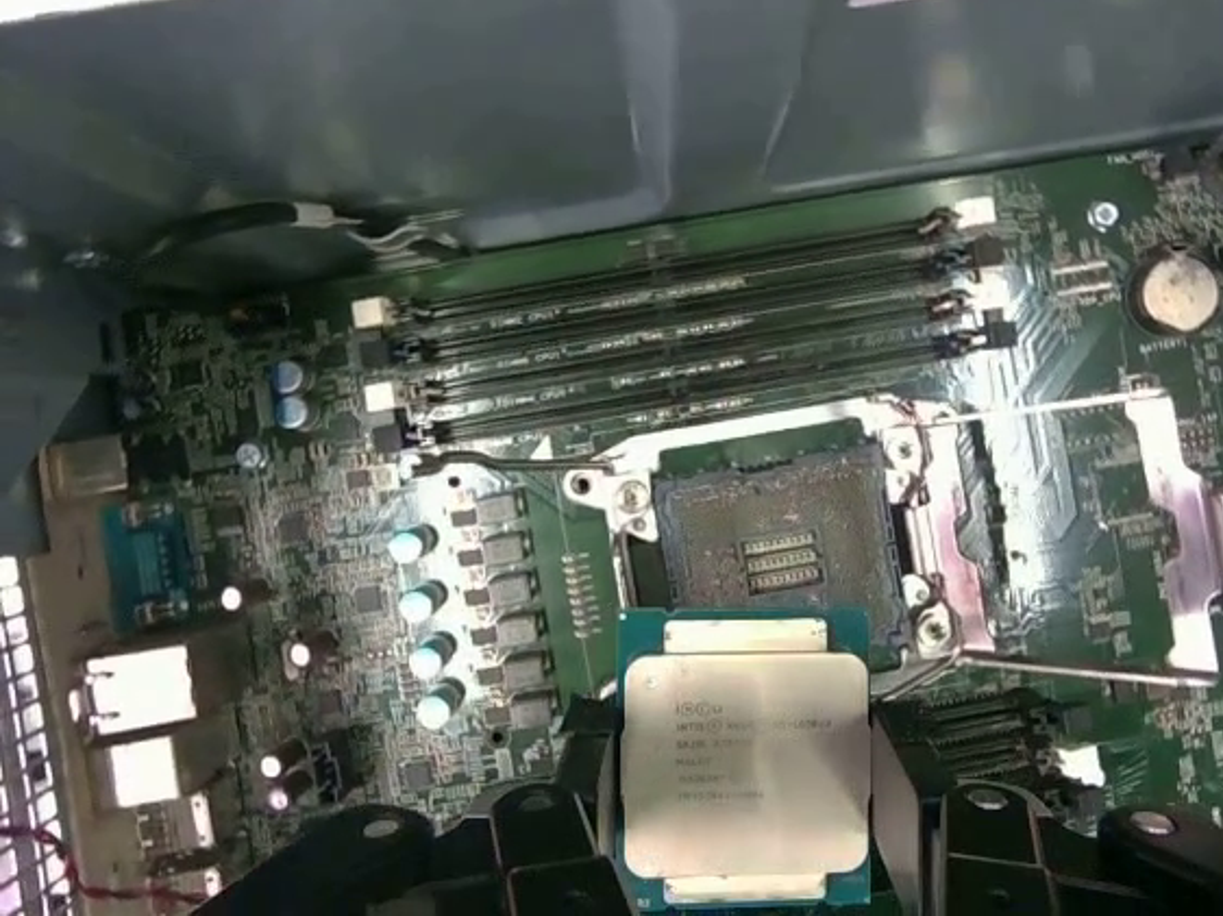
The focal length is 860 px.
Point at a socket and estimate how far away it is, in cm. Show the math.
Location: (773, 549)
Edges: (666, 572), (893, 545)
Apparent span = √((893 − 666)² + (572 − 545)²) = 229 px
Actual span ≈ 5.8 cm
Depth = focal length × actual span ÷ apparent span = 860 × 5.8 ÷ 229 = 21.8 cm
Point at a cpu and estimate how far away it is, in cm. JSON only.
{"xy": [745, 769], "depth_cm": 14.3}
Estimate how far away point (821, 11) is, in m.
0.12
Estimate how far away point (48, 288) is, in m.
0.16
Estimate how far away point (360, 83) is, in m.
0.12
